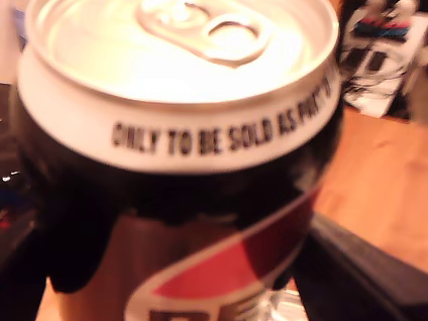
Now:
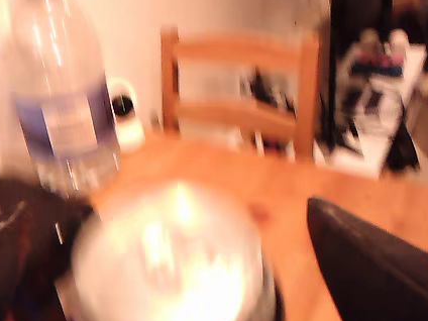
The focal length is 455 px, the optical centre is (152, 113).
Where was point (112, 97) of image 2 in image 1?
hidden
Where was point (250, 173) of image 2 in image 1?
hidden
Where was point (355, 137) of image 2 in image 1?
[355, 95]
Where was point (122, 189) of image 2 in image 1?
hidden
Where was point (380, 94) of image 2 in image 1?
[383, 55]
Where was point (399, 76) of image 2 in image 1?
[403, 40]
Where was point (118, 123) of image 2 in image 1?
hidden
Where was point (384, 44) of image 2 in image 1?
[390, 9]
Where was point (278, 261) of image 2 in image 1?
hidden
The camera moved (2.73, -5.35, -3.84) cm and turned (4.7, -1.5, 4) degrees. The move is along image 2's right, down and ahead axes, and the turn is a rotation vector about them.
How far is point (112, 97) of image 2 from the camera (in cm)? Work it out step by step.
Same point in image 1: hidden, so can't triangulate
Depth by eye ≈ 83.3 cm
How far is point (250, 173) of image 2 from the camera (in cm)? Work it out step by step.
Same point in image 1: hidden, so can't triangulate
Depth by eye ≈ 74.1 cm
